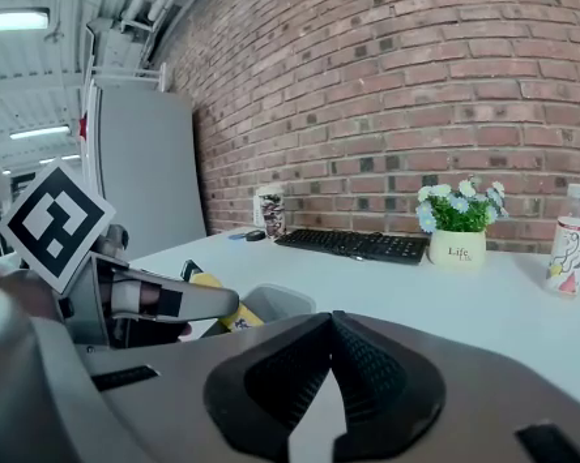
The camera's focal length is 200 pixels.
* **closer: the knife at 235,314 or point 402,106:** knife at 235,314
